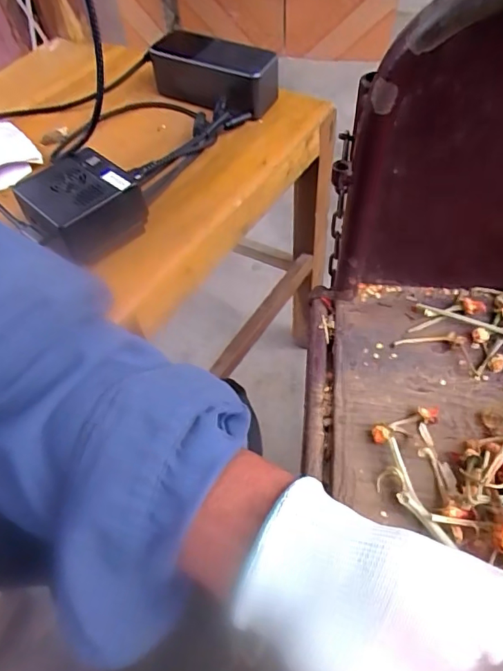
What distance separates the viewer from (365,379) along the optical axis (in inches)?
13.88

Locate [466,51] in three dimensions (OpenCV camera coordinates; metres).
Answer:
(0.102, -0.134, 0.237)

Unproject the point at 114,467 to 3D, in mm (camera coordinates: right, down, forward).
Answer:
(-64, 62, 237)

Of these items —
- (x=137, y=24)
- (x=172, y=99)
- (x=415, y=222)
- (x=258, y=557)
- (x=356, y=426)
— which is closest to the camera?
(x=258, y=557)

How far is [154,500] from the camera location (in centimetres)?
22.8

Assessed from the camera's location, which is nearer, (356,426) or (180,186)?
(356,426)

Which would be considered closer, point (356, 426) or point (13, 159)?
point (356, 426)

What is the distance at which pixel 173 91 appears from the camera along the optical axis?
22.26 inches

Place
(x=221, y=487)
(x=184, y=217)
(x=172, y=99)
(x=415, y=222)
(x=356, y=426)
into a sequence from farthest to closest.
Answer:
(x=172, y=99) > (x=184, y=217) > (x=415, y=222) > (x=356, y=426) > (x=221, y=487)

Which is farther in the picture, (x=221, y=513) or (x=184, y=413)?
(x=184, y=413)

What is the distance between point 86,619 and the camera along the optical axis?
0.248 metres

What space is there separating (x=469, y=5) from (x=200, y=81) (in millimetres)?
369

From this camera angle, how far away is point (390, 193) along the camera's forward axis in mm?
343

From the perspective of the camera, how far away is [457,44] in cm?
23.4

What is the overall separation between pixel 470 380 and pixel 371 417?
0.080 meters

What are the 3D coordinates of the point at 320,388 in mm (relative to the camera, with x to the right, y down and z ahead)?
(50, 38, 357)

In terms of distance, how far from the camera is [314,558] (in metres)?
0.185

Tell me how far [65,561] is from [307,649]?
12.2 centimetres

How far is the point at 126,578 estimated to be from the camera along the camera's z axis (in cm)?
24.0

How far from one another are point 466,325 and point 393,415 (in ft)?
0.321

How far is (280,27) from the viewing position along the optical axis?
51.89 inches

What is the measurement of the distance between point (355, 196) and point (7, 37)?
122.5 cm

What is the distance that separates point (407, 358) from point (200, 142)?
285 mm
